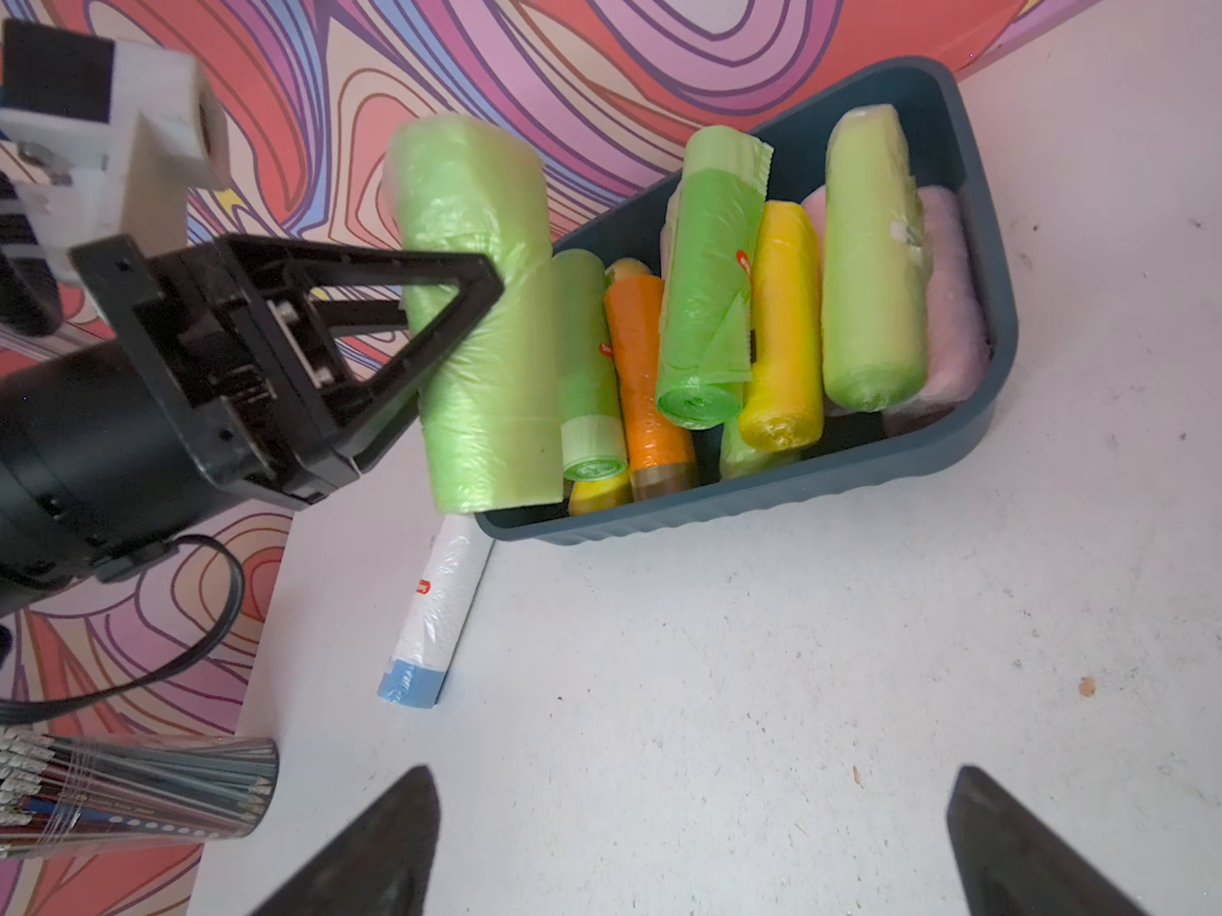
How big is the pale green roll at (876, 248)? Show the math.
True size ≈ 15.6 cm
Edges: (872, 411), (880, 105)
Apparent size = √((880 − 872)² + (411 − 105)²) = 306 px
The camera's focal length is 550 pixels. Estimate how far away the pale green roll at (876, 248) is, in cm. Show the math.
Depth = focal length × true size ÷ apparent size = 550 × 15.6 ÷ 306 = 28.0 cm
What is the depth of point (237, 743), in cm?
53.2
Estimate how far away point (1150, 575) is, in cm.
24.2
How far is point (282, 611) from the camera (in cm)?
64.7
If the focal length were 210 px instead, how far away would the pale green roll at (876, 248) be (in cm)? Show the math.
Depth = focal length × true size ÷ apparent size = 210 × 15.6 ÷ 306 = 10.7 cm
